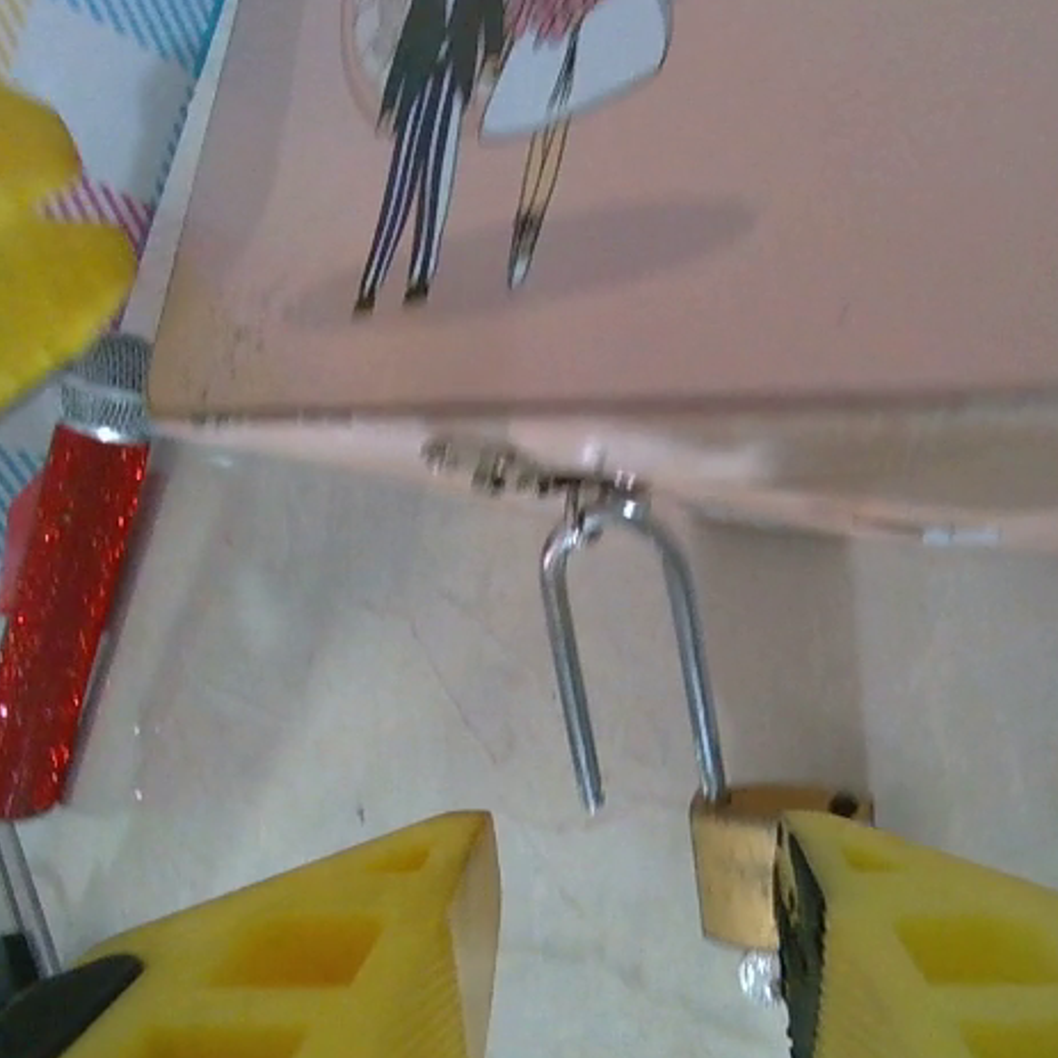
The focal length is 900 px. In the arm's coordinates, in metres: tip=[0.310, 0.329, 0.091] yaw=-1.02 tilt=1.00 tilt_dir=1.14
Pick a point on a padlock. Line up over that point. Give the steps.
Padlock: pixel (743, 855)
Spot straight below the gripper: (940, 838)
Gap right in the picture: about -0.023 m
Gap up in the picture: about -0.003 m
Picture right, in the arm's axes = (cos(yaw), sin(yaw)) = (cos(-1.02), sin(-1.02)) = (0.523, -0.852)
Picture up, in the arm's axes = (-sin(yaw), cos(yaw)) = (0.852, 0.523)
Move = gap right * picture right + gap up * picture up = -0.023 * (0.523, -0.852) + (-0.003) * (0.852, 0.523) = (-0.015, 0.018) m
Target = tip + move = (0.310, 0.329) + (-0.015, 0.018) = (0.295, 0.347) m
Distance to move = sqrt((-0.015)^2 + 0.018^2) = 0.023 m
Lined up before moving (within 0.02 m)? 0.023 >= 0.02, so no
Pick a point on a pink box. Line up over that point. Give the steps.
Pink box: pixel (928, 174)
Spot straight below the gripper: (940, 838)
Gap right in the picture: about 0.044 m
Gap up in the picture: about 0.056 m
Picture right, in the arm's axes = (cos(yaw), sin(yaw)) = (cos(-1.02), sin(-1.02)) = (0.523, -0.852)
Picture up, in the arm's axes = (-sin(yaw), cos(yaw)) = (0.852, 0.523)
Move = gap right * picture right + gap up * picture up = 0.044 * (0.523, -0.852) + 0.056 * (0.852, 0.523) = (0.071, -0.008) m
Target = tip + move = (0.310, 0.329) + (0.071, -0.008) = (0.381, 0.321) m
Distance to move = sqrt(0.071^2 + (-0.008)^2) = 0.071 m
Lined up before moving (within 0.02 m)? 0.071 >= 0.02, so no
